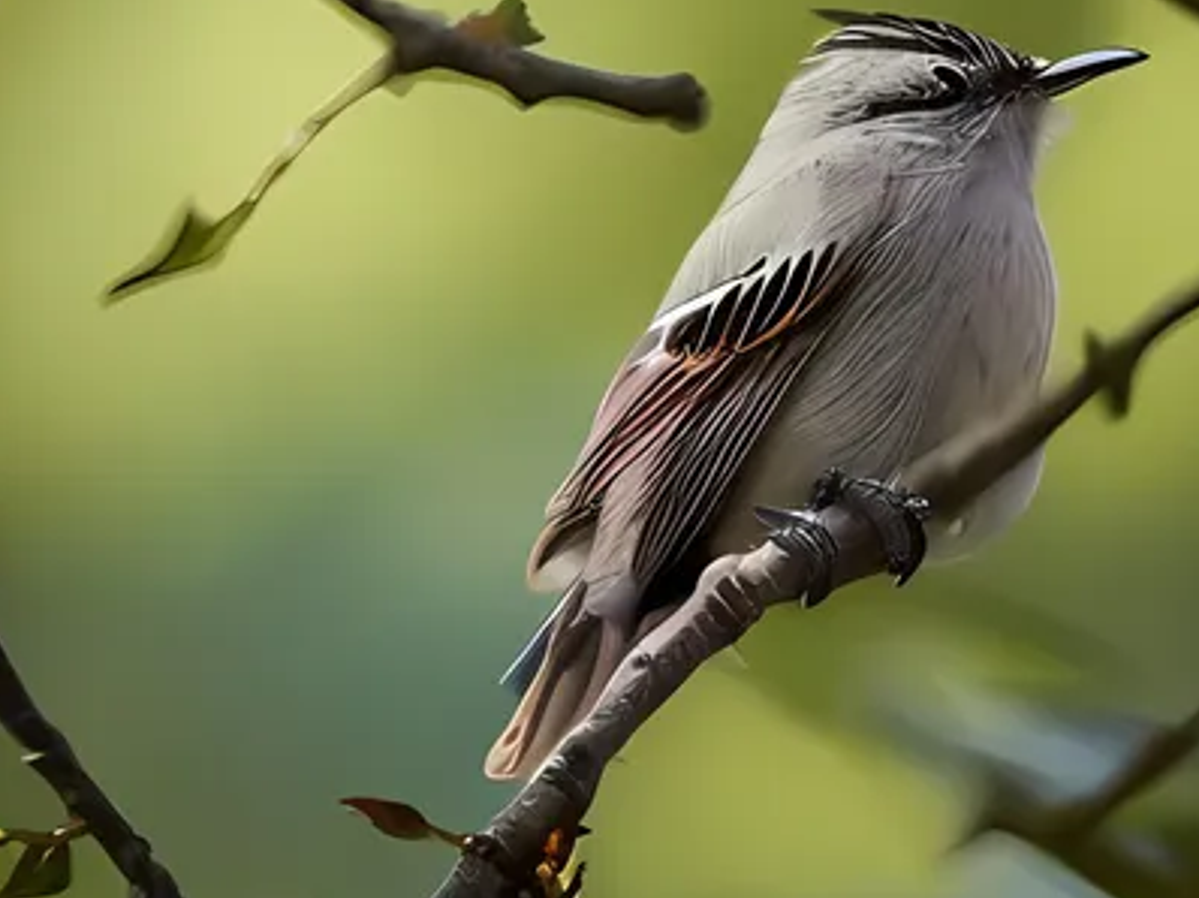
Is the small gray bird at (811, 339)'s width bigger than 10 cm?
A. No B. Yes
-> A
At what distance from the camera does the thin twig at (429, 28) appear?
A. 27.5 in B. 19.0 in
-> B
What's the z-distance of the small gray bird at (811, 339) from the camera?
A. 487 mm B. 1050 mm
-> A
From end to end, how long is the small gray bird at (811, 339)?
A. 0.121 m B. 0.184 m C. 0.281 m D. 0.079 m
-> A
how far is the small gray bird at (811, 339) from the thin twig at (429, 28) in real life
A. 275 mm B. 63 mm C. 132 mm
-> B
